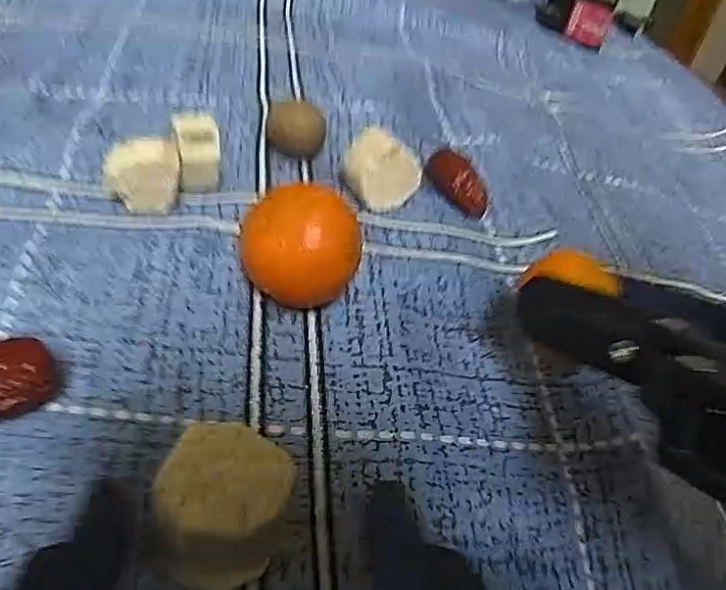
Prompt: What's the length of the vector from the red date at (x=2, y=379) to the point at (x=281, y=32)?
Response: About 10 inches

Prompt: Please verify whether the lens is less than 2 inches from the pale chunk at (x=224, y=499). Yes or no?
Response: No

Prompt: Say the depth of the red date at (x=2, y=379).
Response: About 5 inches

